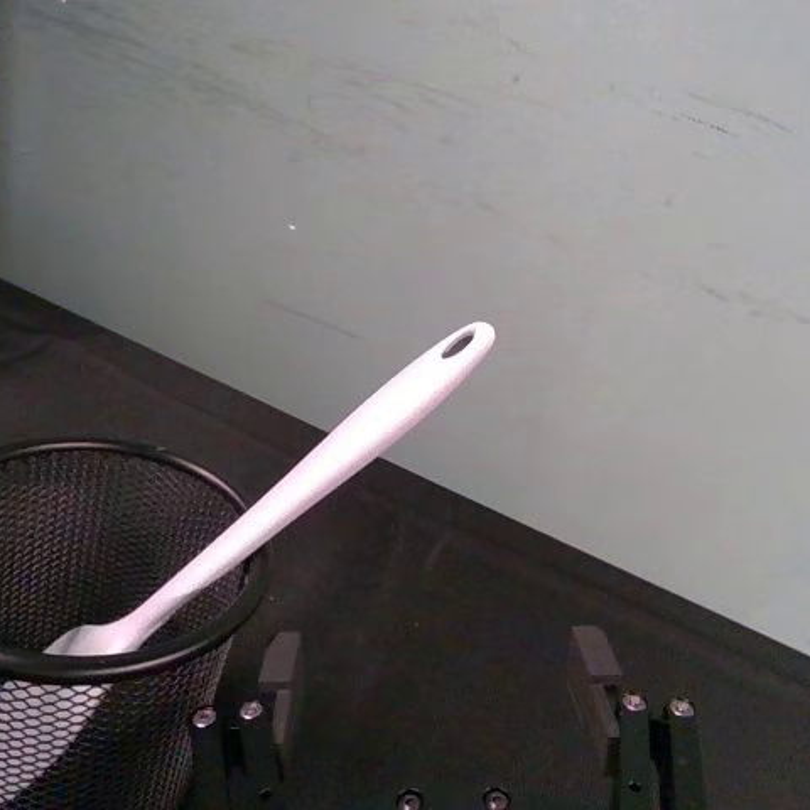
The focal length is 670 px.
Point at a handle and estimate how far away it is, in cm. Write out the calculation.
Pixel: (409, 397)
Endpoints: (125, 633), (492, 328)
Size in the image = √((492 − 125)² + (633 − 328)²) = 477 px
Real size ≈ 13.0 cm
Distance = focal length × real size ÷ size in the image = 670 × 13.0 ÷ 477 = 18.3 cm
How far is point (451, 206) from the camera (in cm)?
67.6
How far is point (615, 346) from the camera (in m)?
0.678
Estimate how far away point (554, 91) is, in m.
0.609
